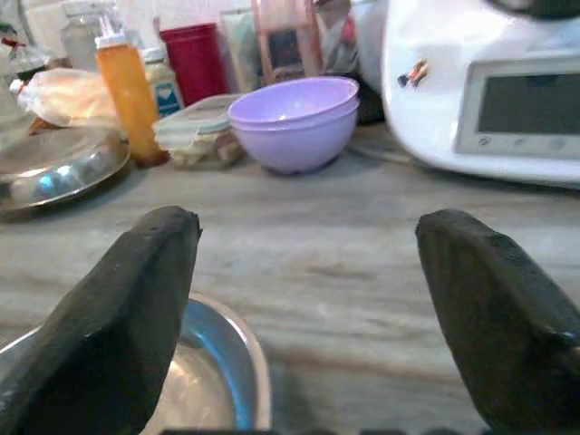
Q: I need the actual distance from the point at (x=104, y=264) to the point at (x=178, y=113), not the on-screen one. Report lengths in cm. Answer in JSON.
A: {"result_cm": 43.1}
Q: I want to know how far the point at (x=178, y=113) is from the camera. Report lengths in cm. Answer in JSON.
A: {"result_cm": 46.3}
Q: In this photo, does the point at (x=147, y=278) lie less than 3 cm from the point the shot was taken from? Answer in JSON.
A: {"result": false}
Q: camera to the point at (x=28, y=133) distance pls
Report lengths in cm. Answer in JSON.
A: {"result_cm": 47.0}
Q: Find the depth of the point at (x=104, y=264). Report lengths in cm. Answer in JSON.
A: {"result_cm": 6.9}
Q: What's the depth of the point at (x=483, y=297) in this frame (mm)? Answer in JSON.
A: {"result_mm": 69}
